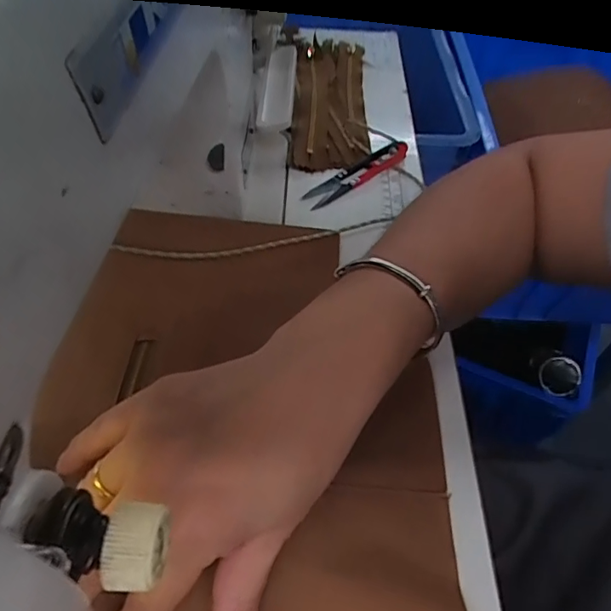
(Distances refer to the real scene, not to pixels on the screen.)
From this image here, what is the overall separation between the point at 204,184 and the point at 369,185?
139 millimetres

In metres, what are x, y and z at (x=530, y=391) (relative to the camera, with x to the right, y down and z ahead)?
(0.336, 0.128, 0.764)

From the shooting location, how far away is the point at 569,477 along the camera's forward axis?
44.5 cm

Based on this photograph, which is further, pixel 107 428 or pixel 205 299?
pixel 205 299

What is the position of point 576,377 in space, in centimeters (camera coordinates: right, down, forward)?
(40.8, 10.8, 76.9)

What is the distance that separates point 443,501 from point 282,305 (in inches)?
5.95

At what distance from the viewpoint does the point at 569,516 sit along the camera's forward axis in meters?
0.403

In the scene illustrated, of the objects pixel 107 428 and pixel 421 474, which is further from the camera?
pixel 421 474

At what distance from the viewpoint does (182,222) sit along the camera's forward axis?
337mm

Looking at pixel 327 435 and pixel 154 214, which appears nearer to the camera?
pixel 327 435

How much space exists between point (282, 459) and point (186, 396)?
48mm

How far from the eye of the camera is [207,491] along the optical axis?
183 mm

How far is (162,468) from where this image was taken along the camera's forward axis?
18.6 centimetres

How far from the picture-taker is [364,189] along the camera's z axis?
400mm

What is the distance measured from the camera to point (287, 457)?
0.196m

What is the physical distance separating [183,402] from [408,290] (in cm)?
11.5

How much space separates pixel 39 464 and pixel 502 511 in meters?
0.348

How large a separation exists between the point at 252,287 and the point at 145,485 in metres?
0.171

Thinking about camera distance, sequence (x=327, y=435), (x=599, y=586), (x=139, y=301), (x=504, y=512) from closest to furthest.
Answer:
(x=327, y=435) → (x=139, y=301) → (x=599, y=586) → (x=504, y=512)

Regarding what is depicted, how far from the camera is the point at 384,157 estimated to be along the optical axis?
424mm

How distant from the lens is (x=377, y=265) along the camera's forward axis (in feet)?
0.826

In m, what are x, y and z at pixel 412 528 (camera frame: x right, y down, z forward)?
(0.052, 0.108, 0.247)

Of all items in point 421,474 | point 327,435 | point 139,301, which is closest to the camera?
point 327,435
